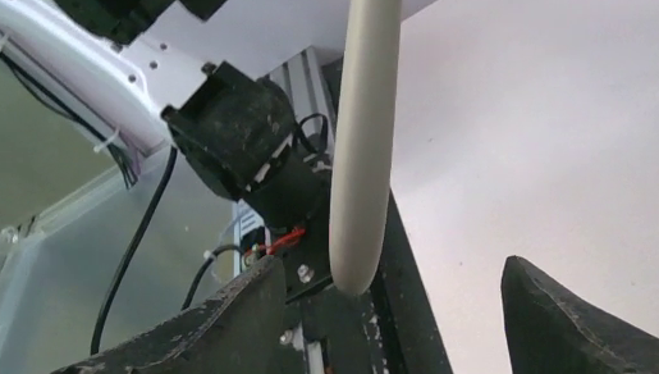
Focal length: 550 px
Depth comparison of pixel (19,83) and pixel (586,219): the farther is pixel (19,83).
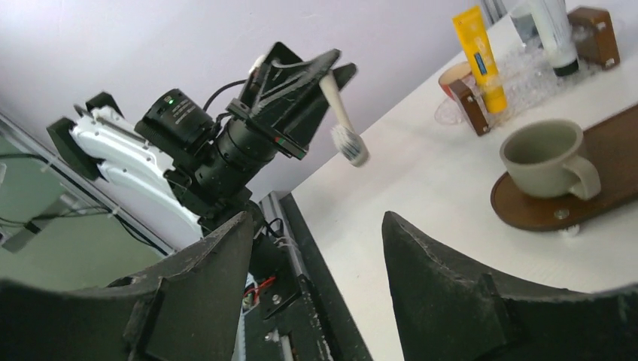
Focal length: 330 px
Depth comparison of pixel (306,287) and pixel (206,62): the farther is pixel (206,62).
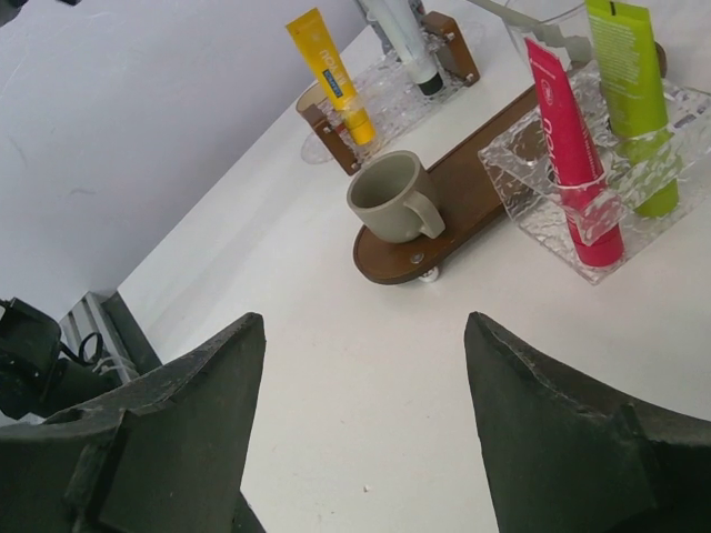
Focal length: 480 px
Depth comparison of pixel (289,249) and pixel (171,48): the farther is pixel (171,48).
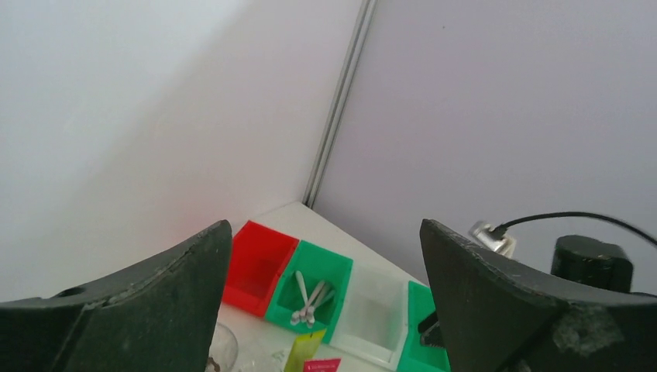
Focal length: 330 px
Depth comparison of pixel (426,116) and pixel (379,316): the farther is pixel (426,116).
